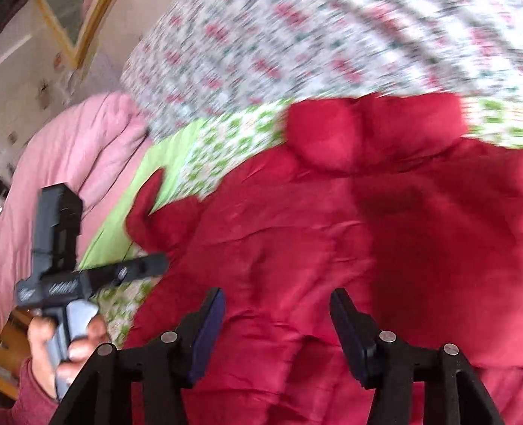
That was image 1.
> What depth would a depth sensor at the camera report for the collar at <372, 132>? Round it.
10 in
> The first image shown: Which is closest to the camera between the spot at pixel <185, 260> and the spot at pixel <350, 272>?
the spot at pixel <350, 272>
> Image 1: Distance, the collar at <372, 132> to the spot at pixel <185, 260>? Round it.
11 in
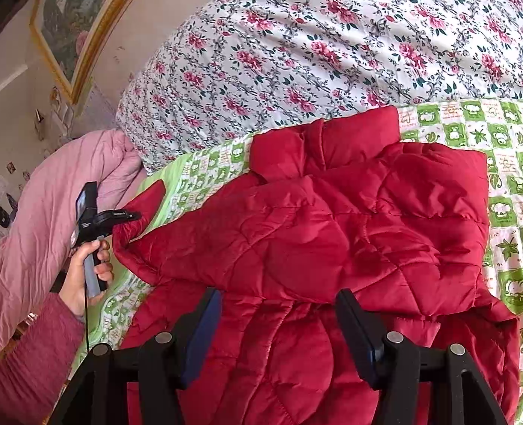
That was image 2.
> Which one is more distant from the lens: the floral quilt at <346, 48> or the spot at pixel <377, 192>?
the floral quilt at <346, 48>
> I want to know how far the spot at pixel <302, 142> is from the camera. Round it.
14 in
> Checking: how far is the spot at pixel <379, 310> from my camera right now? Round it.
6 in
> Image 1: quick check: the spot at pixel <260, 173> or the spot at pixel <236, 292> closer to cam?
the spot at pixel <236, 292>
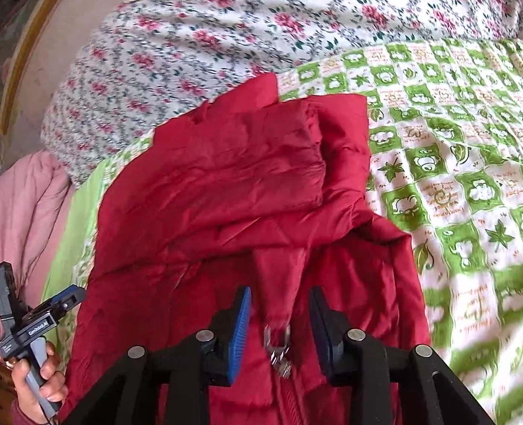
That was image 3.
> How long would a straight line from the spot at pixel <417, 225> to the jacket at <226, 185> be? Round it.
7 in
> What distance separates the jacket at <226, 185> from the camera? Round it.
8 in
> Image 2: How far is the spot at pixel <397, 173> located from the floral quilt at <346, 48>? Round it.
10 in
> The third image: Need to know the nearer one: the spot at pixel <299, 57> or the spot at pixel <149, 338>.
the spot at pixel <149, 338>
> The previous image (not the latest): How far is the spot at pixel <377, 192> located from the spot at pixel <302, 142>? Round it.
7 in
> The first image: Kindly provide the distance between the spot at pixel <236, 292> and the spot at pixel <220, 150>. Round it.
14 in
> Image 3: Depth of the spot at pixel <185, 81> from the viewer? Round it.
16 in
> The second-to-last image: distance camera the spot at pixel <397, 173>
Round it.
8 in
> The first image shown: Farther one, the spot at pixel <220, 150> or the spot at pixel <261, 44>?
the spot at pixel <220, 150>
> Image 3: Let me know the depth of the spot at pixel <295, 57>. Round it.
14 in
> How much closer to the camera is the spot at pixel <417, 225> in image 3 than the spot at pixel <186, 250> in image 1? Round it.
6 in
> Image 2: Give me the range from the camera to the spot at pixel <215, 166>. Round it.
22 in
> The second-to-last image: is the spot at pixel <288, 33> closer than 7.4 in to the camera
no
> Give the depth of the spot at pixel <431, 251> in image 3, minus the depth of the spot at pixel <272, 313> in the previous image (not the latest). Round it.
-3 in
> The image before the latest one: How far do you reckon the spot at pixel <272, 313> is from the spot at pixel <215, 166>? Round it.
17 in
